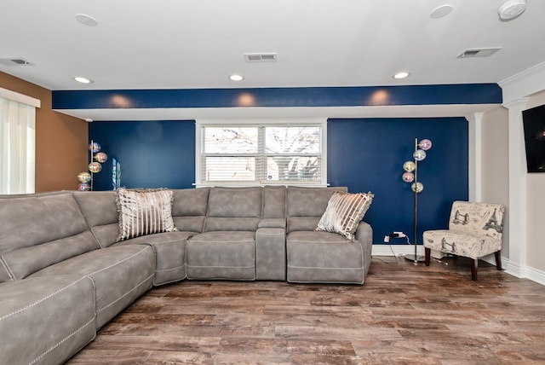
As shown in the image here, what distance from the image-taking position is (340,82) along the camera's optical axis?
3.23 m

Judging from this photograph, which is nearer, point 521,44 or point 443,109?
point 521,44

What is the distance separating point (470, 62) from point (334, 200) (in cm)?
205

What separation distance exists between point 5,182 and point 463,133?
620 cm

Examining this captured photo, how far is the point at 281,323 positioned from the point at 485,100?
3.66 metres

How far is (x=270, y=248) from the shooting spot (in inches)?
112

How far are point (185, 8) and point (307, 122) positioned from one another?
2493 millimetres

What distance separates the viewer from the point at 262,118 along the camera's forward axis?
3965 millimetres

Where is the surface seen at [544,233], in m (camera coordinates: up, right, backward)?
(-0.57, 3.08, -2.87)

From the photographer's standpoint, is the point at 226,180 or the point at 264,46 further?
the point at 226,180

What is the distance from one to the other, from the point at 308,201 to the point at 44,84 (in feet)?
12.5

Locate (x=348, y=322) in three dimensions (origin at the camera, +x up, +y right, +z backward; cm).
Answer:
(-111, 60, -201)

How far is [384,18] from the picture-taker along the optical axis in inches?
76.3

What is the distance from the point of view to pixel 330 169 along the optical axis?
13.3ft

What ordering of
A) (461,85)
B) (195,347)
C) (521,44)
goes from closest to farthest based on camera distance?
(195,347), (521,44), (461,85)

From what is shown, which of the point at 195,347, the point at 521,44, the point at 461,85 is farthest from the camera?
the point at 461,85

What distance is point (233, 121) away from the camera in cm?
406

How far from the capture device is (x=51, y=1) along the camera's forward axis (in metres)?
1.76

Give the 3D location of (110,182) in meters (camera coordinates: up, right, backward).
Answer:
(-0.01, -2.71, -4.23)

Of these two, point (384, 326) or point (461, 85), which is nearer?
point (384, 326)

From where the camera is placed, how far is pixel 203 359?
1.60m

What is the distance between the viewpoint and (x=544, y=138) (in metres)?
2.78

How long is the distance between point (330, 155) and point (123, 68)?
117 inches
